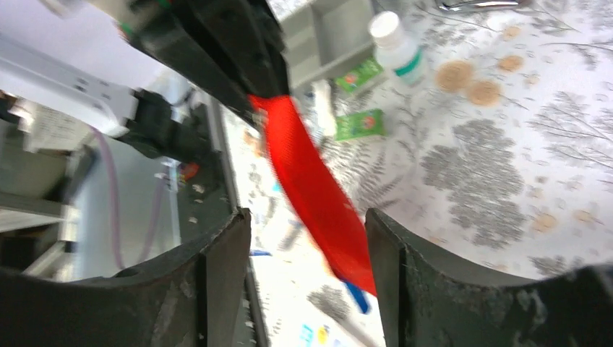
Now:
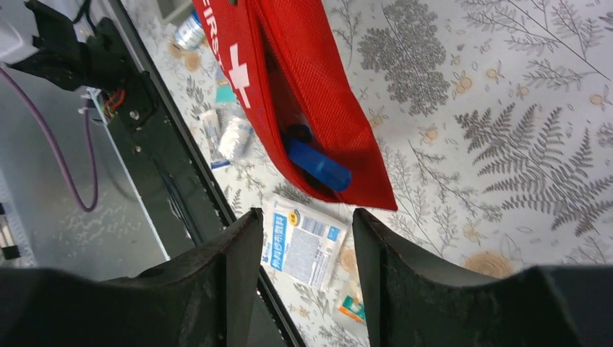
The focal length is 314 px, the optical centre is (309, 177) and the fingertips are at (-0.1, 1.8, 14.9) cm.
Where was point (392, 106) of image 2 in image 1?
[453, 230]
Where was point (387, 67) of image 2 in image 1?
[451, 187]
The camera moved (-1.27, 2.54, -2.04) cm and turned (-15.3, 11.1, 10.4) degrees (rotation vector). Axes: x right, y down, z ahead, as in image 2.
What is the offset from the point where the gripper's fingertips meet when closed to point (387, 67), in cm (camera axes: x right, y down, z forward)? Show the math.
In image 1: (451, 187)
Lens distortion: small
Corrected for the turn = (451, 187) rotated by (15.3, -11.1, -10.4) degrees = (379, 84)
Shift in y = 84 - 67 = 17 px
Pixels from centre = 84 - 177 = -93 px
Depth = (focal length * move down - pixels from centre * move ahead) / shift = (314 * 2.54 - (-93) * (-2.04)) / 17 = (797.56 - 189.72) / 17 = 607.84 / 17 = 35.8 cm
Right of the camera = (x - centre x) * depth / focal length = (387 - 309) * 35.8 / 314 = 8.9 cm
Down from the camera = (y - centre y) * depth / focal length = (67 - 177) * 35.8 / 314 = -12.5 cm
From the fingertips = (right, down, depth) - fingertips = (8.9, -12.5, 35.8) - (-0.1, 1.8, 14.9) = (9.0, -14.3, 20.9) cm
Between the fingers? no
